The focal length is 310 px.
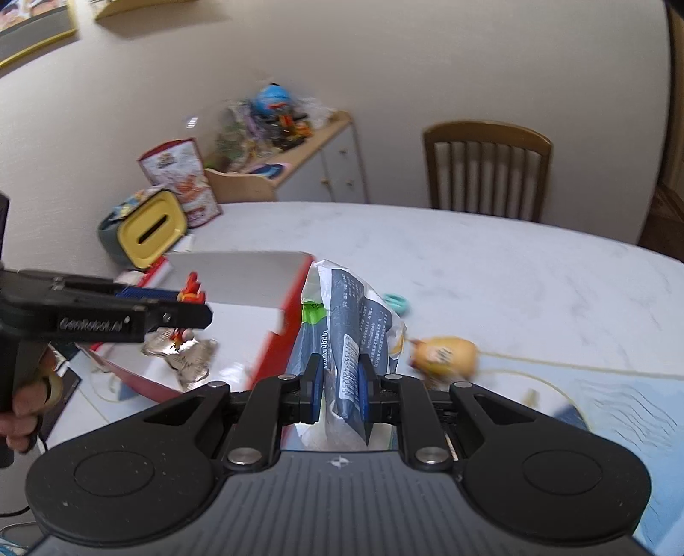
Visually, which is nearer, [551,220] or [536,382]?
[536,382]

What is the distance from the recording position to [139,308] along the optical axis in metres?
0.14

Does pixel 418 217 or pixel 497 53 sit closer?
pixel 418 217

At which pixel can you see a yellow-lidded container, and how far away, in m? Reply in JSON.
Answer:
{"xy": [150, 231], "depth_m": 0.633}

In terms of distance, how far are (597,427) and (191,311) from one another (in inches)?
16.42

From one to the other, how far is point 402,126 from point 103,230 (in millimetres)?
1054

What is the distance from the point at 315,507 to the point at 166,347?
42.8 centimetres

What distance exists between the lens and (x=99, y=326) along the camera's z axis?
122 mm

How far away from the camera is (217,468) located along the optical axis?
5.2 cm

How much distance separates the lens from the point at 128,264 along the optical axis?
24.45 inches

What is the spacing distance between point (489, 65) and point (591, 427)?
1.08m

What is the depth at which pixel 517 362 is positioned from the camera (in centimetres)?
33.9

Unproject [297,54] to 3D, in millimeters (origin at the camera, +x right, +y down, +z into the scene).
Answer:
(-160, -897, 1004)

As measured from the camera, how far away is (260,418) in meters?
0.07

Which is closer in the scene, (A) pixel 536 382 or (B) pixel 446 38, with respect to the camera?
(A) pixel 536 382

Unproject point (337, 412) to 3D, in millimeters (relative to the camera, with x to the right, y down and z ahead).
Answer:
(-1, 49, 115)

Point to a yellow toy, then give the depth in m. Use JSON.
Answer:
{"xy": [445, 353], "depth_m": 0.321}

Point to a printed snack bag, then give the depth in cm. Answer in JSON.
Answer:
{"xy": [180, 180], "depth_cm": 67.6}

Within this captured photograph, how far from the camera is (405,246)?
53.5 centimetres

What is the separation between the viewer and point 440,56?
2.794 ft

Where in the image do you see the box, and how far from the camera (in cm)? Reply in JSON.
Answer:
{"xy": [240, 278], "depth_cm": 46.5}
